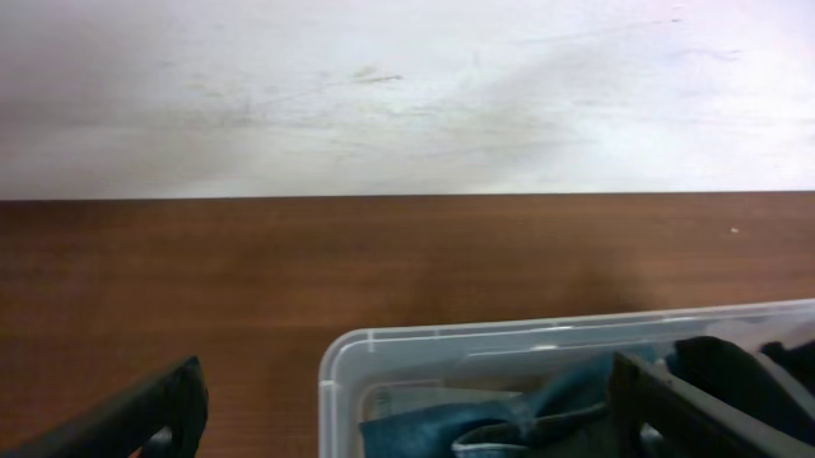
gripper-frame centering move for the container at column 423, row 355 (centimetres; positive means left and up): -1.1, -13.1
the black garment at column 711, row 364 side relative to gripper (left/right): right
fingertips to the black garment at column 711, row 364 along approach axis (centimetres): 14.6
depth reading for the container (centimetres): 28.5
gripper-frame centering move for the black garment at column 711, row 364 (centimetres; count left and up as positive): -21.3, -13.9
